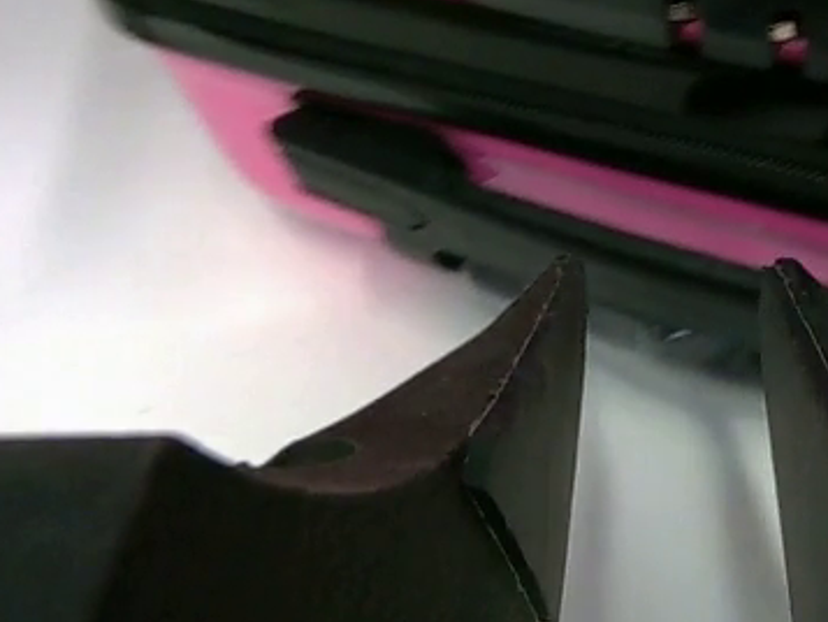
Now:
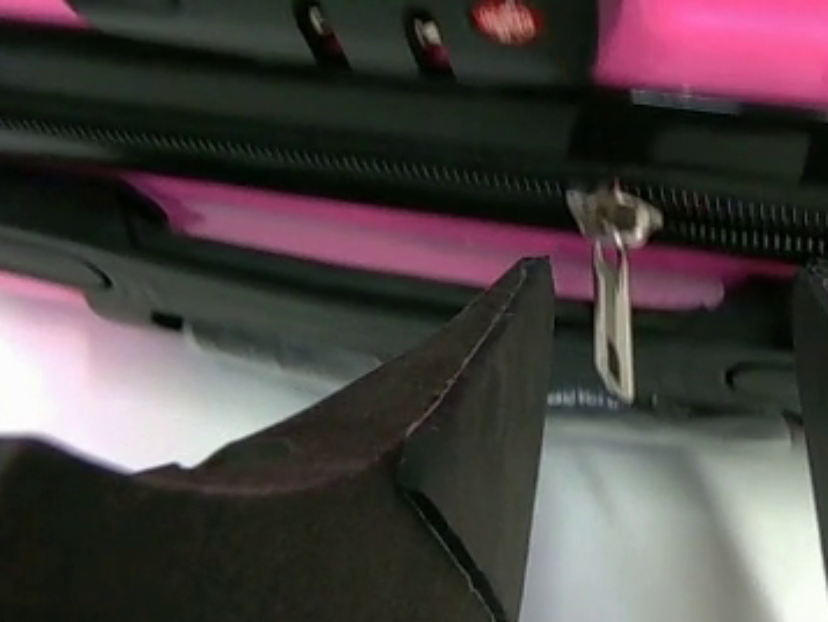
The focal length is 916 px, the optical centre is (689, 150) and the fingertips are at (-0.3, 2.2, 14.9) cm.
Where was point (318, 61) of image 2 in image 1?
[671, 48]
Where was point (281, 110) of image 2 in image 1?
[618, 88]
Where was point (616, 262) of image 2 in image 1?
out of view
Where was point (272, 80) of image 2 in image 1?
[620, 60]
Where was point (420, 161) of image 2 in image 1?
[743, 148]
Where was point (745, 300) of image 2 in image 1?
out of view
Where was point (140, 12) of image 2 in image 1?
out of view
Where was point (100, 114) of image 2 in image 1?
[449, 75]
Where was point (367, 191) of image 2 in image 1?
[681, 170]
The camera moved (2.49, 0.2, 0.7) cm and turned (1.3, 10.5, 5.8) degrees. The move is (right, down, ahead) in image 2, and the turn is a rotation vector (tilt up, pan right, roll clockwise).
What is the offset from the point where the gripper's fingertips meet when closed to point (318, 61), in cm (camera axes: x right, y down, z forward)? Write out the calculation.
In image 1: (671, 48)
Lens distortion: small
With the camera's turn undone = (671, 48) rotated by (-1.3, -10.5, -5.8) degrees = (492, 78)
Shift in x = 492 − 318 = 174 px
Pixels from centre = 492 − 689 = -197 px
Depth = (focal length × move right − pixels from centre × move ahead) / shift = (916 × 2.49 − (-197) × 0.7) / 174 = (2280.84 − (-137.9)) / 174 = 2418.74 / 174 = 13.9 cm
Right of the camera = (x − centre x) × depth / focal length = (318 − 689) × 13.9 / 916 = -5.6 cm
Down from the camera = (y − centre y) × depth / focal length = (61 − 150) × 13.9 / 916 = -1.4 cm
Offset = (right, down, depth) − fingertips = (-5.6, -1.4, 13.9) − (-0.3, 2.2, 14.9) = (-5.3, -3.6, -1.0) cm
Between the fingers? no
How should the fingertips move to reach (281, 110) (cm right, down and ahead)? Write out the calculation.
In image 1: (618, 88)
Lens distortion: small
With the camera's turn undone = (618, 88) rotated by (-1.3, -10.5, -5.8) degrees = (440, 124)
Shift in x = 440 − 281 = 159 px
Pixels from centre = 440 − 689 = -249 px
Depth = (focal length × move right − pixels from centre × move ahead) / shift = (916 × 2.49 − (-249) × 0.7) / 159 = (2280.84 − (-174.3)) / 159 = 2455.14 / 159 = 15.4 cm
Right of the camera = (x − centre x) × depth / focal length = (281 − 689) × 15.4 / 916 = -6.9 cm
Down from the camera = (y − centre y) × depth / focal length = (110 − 150) × 15.4 / 916 = -0.7 cm
Offset = (right, down, depth) − fingertips = (-6.9, -0.7, 15.4) − (-0.3, 2.2, 14.9) = (-6.6, -2.9, 0.5) cm
Between the fingers? no
